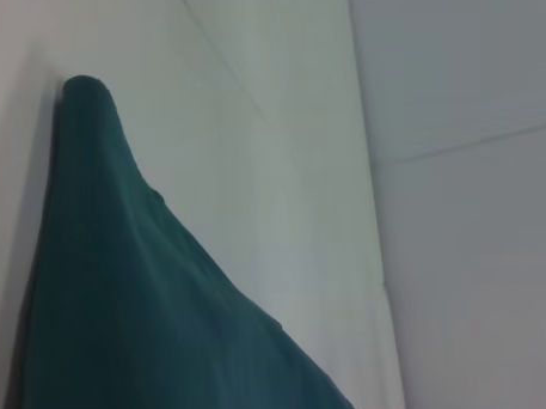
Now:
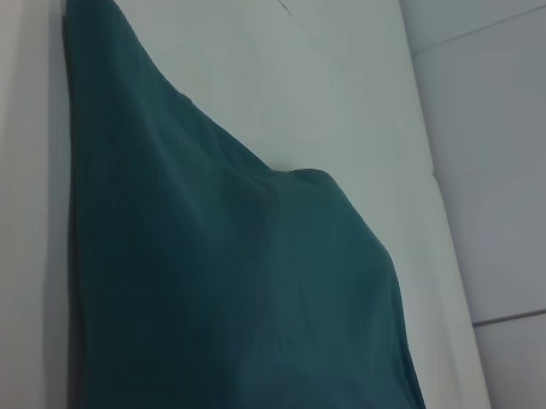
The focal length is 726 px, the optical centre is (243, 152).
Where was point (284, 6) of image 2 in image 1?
[258, 108]
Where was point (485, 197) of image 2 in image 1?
[432, 312]
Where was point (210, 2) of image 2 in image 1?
[190, 98]
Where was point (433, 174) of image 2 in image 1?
[383, 283]
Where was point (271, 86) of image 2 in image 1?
[239, 183]
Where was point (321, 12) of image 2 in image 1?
[291, 117]
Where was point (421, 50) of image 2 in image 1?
[380, 162]
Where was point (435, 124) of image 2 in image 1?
[389, 235]
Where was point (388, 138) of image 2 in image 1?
[344, 243]
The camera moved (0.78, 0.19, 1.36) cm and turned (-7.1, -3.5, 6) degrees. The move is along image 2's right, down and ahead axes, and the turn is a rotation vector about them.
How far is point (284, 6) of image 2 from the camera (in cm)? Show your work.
Match in image 1: (258, 108)
Lens distortion: small
Without the rotation = (258, 108) rotated by (7.1, 3.5, -6) degrees = (293, 13)
Parallax in x = 293 - 284 = 9 px, too small to triangulate
Estimated depth ≈ 56.8 cm
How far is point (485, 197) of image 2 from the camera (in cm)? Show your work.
Match in image 1: (432, 312)
Lens distortion: small
Without the rotation = (432, 312) rotated by (7.1, 3.5, -6) degrees = (487, 199)
Parallax in x = 487 - 485 = 2 px, too small to triangulate
Estimated depth ≈ 92.4 cm
